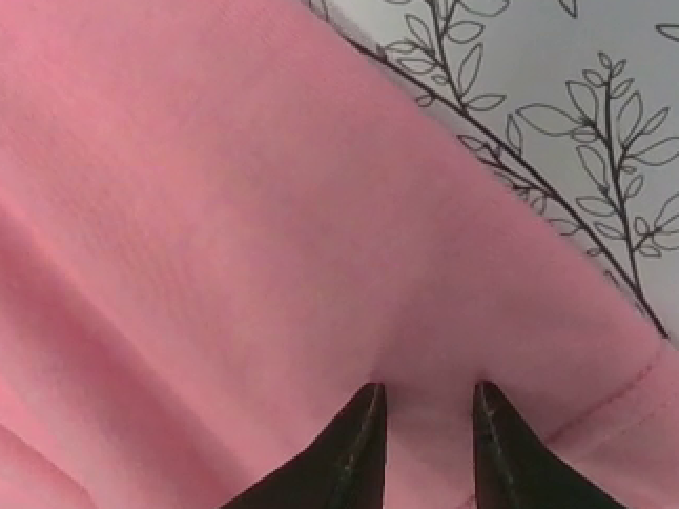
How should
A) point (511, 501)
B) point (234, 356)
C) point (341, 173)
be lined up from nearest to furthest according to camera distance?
point (511, 501) < point (341, 173) < point (234, 356)

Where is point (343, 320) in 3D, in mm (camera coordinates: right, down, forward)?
(1, 12, 144)

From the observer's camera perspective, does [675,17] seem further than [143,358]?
No

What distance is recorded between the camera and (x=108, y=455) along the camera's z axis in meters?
0.168

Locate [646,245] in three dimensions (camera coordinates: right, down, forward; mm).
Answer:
(49, -2, 127)

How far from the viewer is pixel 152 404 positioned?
16.3 centimetres

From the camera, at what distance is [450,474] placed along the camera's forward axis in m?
0.155

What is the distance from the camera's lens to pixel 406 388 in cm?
14.8

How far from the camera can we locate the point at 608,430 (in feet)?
0.462

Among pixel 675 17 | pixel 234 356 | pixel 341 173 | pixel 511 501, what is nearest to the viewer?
pixel 511 501

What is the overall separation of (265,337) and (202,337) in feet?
0.039

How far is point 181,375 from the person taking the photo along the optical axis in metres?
0.158

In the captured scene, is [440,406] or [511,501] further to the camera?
[440,406]

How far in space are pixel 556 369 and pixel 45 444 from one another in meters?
0.104

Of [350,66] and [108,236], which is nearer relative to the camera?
[350,66]

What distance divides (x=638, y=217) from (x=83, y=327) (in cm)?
10.0

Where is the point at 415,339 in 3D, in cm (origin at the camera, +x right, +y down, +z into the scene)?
(1.3, 1.5, 14.3)

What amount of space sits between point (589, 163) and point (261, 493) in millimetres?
69

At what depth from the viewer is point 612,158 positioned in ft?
0.400

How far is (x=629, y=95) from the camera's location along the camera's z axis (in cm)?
11.7

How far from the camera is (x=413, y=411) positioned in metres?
0.150

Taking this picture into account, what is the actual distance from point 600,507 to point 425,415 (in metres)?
0.066
